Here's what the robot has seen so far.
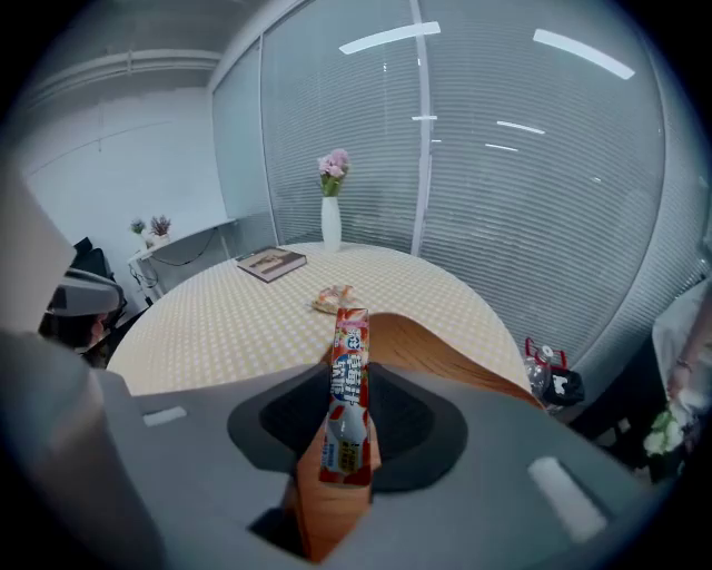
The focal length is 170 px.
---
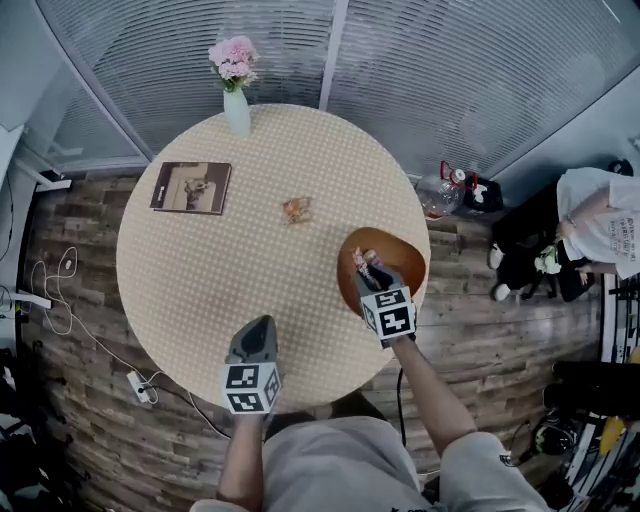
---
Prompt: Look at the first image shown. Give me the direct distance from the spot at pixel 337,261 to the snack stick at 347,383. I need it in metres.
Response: 0.495

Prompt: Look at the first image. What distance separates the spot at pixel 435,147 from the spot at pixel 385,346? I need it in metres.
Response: 0.708

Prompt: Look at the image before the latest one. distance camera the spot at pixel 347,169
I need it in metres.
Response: 0.490

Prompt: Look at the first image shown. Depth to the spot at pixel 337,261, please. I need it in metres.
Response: 0.577

